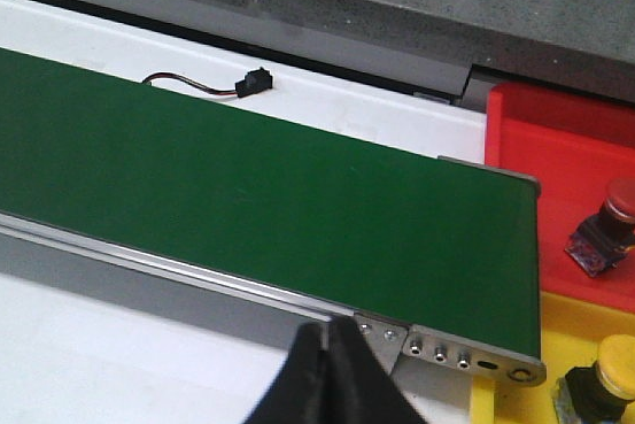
the yellow button at <630, 368> lateral position vs fingertips:
right 7 inches
the red button at <633, 198> side relative to gripper (left/right):
right
forward end effector travel left to the yellow button at <630, 368>:
7 inches
the red button at <633, 198> along-axis offset from the fingertips:
11 inches
